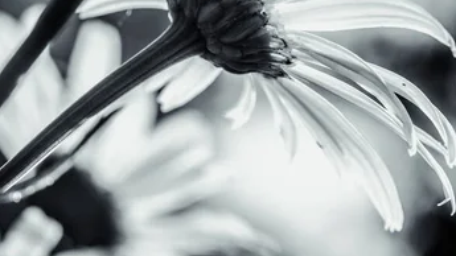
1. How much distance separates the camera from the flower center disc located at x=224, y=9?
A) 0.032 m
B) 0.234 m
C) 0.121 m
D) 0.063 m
C
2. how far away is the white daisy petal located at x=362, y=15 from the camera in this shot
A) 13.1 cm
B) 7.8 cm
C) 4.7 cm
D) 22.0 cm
A
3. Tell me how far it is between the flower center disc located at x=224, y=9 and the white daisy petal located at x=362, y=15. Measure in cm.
1.6 cm
